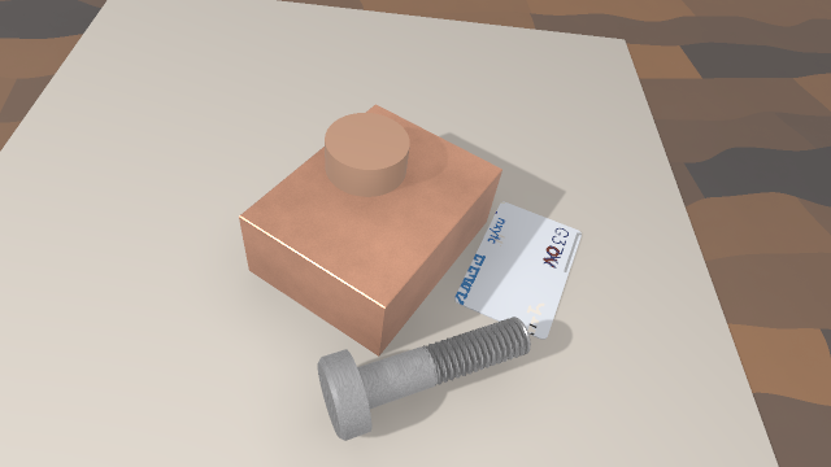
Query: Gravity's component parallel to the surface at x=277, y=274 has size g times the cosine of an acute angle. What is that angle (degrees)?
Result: 0
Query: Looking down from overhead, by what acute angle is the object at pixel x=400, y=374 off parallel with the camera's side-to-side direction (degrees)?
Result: 23
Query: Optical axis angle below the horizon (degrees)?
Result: 50
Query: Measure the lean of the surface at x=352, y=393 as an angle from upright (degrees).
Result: 65
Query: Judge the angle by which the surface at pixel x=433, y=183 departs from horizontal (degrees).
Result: 0
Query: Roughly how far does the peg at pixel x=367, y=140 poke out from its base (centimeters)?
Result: 2
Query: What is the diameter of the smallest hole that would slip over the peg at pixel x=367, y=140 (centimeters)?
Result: 4
